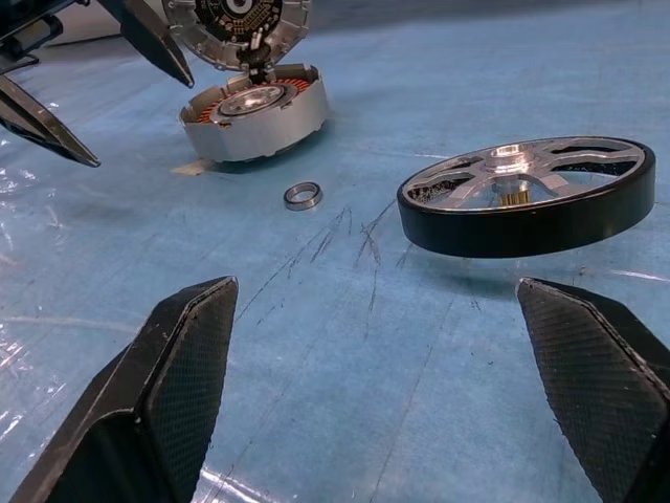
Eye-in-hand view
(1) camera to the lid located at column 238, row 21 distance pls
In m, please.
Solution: 0.275 metres
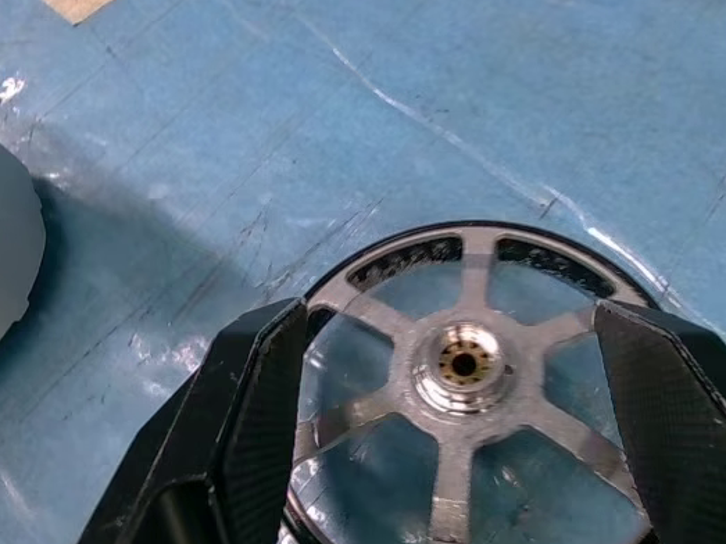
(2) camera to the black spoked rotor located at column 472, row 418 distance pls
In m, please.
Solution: 0.113 metres
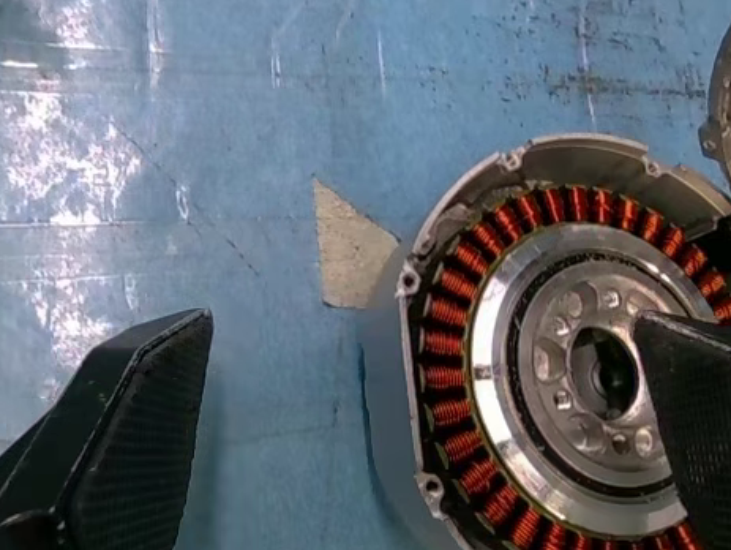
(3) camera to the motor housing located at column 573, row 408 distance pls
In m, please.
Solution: 0.122 metres
